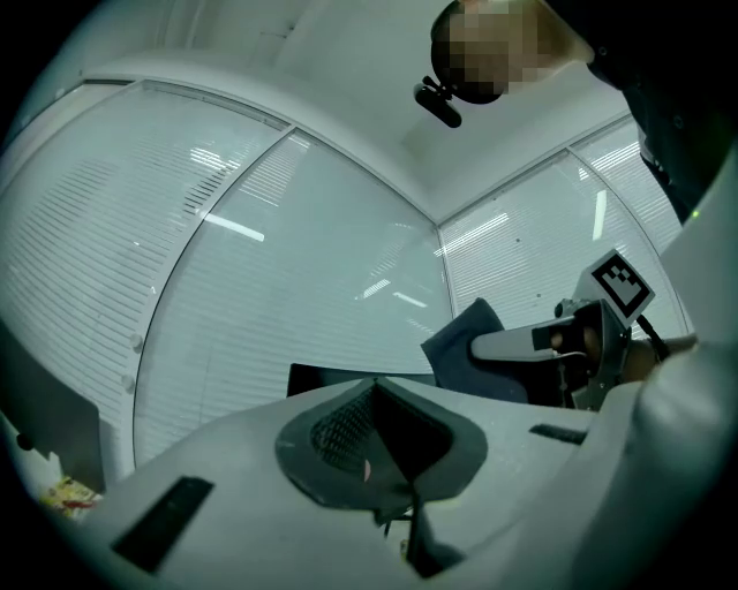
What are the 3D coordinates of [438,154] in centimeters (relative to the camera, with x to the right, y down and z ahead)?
(80.6, -164.3, 165.7)

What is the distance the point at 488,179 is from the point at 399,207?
82.5 centimetres

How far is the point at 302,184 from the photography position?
26.21 inches

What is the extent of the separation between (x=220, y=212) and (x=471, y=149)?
6.885ft

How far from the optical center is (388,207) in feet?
3.355

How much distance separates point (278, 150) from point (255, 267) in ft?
2.113

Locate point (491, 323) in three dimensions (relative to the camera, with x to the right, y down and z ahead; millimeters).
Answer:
(127, 31, 159)

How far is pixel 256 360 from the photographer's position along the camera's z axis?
15.39 inches

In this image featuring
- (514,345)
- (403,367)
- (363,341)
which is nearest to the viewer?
(514,345)

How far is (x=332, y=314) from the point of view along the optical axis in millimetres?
572

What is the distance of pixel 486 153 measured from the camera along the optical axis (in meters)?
1.151

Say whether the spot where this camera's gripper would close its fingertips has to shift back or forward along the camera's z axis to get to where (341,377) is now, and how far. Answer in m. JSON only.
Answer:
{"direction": "forward", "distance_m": 0.206}

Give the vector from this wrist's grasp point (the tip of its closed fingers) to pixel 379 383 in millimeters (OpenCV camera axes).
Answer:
(-2, 2, -10)

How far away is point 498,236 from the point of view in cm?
95.7

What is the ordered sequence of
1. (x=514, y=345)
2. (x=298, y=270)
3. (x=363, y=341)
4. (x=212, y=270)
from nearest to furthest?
(x=514, y=345)
(x=212, y=270)
(x=298, y=270)
(x=363, y=341)

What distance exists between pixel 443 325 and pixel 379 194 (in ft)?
2.973

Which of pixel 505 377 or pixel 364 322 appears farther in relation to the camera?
pixel 364 322

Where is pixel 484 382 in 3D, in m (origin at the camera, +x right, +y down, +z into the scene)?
(0.113, 0.088, 0.144)

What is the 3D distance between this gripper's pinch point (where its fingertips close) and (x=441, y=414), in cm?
5.1

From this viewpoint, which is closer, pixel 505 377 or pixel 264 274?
pixel 505 377

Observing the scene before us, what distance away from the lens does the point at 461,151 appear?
55.04 inches

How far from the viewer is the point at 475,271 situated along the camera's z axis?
103.8cm

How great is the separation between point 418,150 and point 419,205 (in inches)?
54.28

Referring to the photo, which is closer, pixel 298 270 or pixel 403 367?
pixel 298 270

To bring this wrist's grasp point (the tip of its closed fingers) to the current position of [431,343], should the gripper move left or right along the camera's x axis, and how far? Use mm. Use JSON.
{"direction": "right", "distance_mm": 53}

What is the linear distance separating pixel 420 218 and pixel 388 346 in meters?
1.044

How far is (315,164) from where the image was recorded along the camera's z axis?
759 mm
